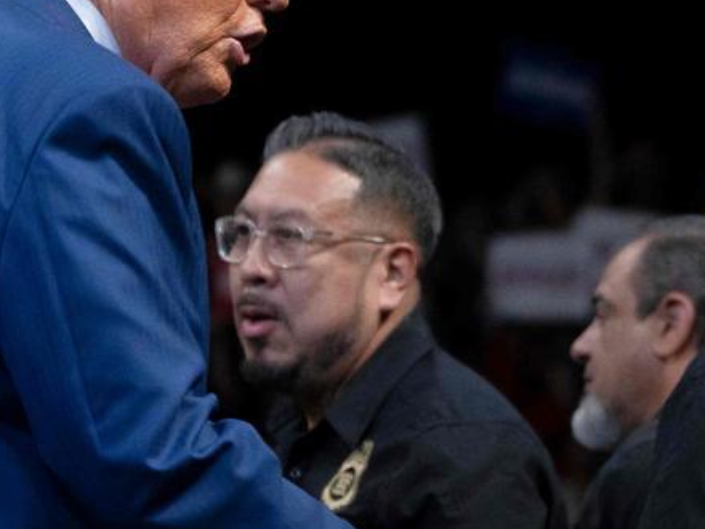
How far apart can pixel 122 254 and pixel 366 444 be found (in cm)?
157

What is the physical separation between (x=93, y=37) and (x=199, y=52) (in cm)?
14

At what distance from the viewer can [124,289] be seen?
7.77 ft

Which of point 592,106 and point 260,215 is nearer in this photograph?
point 260,215

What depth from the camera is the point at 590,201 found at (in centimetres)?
1272

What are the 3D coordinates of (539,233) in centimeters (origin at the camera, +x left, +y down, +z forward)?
(-94, -16, 1151)

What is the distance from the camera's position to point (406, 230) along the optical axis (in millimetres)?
4316

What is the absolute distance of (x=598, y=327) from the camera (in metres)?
4.81

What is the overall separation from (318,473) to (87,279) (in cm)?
167

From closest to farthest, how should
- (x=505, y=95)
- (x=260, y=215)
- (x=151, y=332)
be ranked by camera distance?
(x=151, y=332), (x=260, y=215), (x=505, y=95)

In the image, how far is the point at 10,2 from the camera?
261 cm

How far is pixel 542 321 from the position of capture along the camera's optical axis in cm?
1074

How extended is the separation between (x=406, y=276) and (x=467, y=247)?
8.36 metres

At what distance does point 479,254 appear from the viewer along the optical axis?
41.5 feet

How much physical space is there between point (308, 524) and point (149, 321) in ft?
1.05

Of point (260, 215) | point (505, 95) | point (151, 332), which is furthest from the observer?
point (505, 95)

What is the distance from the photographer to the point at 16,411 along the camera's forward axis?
242cm

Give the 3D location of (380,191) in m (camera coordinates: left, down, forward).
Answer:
(-0.05, -0.14, 4.33)

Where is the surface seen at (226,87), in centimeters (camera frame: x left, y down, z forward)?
(15, -22, 284)

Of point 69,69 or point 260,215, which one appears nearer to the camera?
point 69,69

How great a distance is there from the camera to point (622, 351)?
4.74 meters

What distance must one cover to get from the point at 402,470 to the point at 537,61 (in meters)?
10.3

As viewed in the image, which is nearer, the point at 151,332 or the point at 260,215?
the point at 151,332
